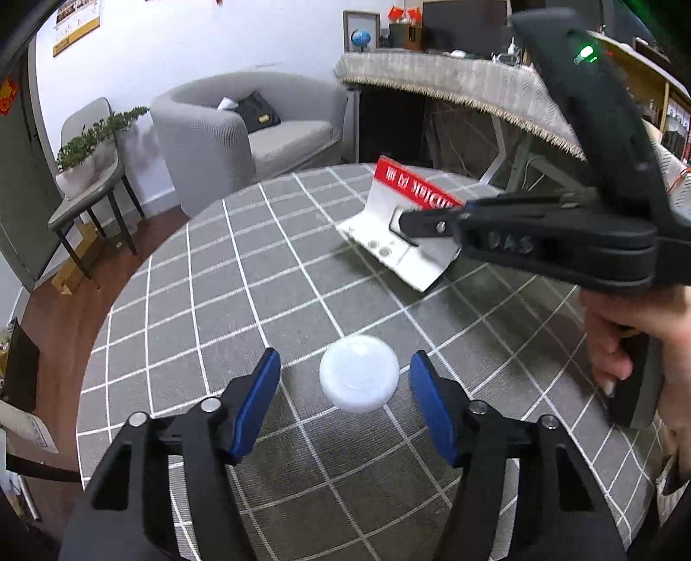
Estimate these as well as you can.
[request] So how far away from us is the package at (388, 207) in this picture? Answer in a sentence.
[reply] I'd estimate 7.0 in.
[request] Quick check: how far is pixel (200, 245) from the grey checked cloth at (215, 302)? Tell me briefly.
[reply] 2.8 in
